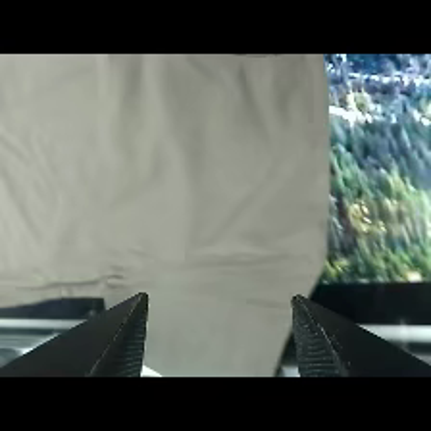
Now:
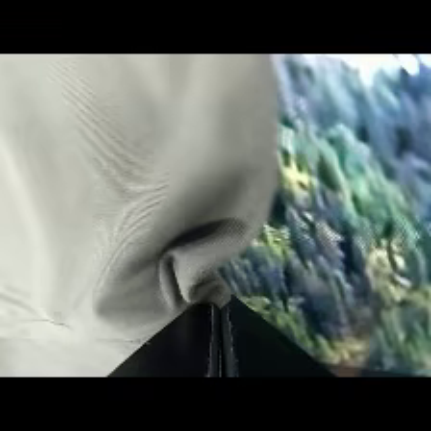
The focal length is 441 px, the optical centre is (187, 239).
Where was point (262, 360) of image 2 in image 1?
on the gripper
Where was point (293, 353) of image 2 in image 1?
on the gripper
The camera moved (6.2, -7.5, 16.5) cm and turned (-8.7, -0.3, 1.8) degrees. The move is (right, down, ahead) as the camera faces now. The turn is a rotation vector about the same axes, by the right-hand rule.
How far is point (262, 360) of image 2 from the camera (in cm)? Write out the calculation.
Match in image 1: it moves with the camera, so can't triangulate
Estimated depth ≈ 10.9 cm
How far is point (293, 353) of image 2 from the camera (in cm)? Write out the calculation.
Match in image 1: it moves with the camera, so can't triangulate
Estimated depth ≈ 11.3 cm
